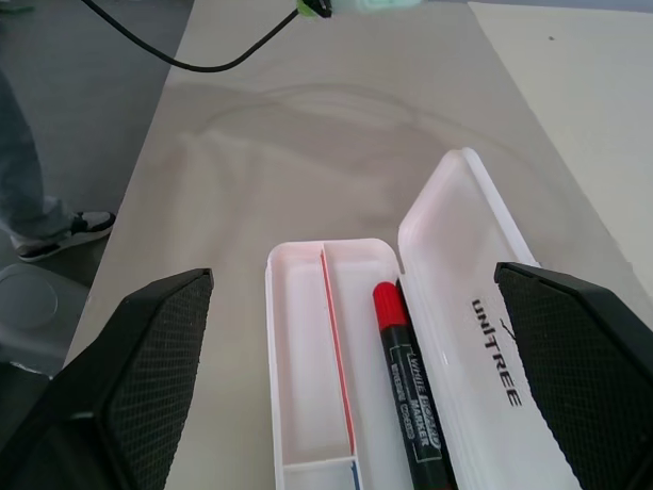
distance point (103, 219) and point (562, 195)
In centimetres, please. Roughly is fine. Just the number. Answer: 105
More than 70 centimeters between the camera and point (562, 195)? (yes/no) Answer: no
which one is more distant point (103, 219) or point (298, 271) Answer: point (103, 219)
If I'm looking through this camera, how far away is point (311, 312), in centimetres? Roughly is fine. Just the number. Answer: 25
Point (167, 232) vs point (146, 345), which is nearer the lens? Answer: point (146, 345)
Depth to point (183, 393), please. In centimetres, please. Roughly is fine. Just the number. Answer: 8
Compute the norm of the vector from point (167, 232) to point (311, 312). In centimetres, please. Roughly is fine. Just the number. Answer: 12
